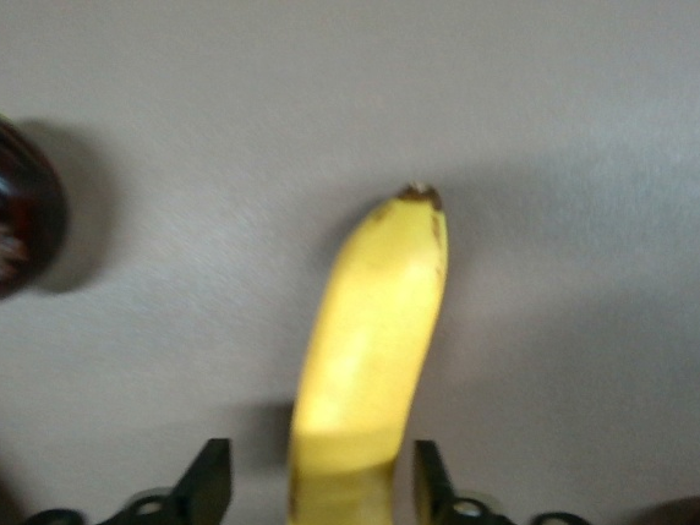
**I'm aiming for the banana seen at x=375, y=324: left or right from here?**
right

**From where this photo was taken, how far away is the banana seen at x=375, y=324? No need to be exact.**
14 cm

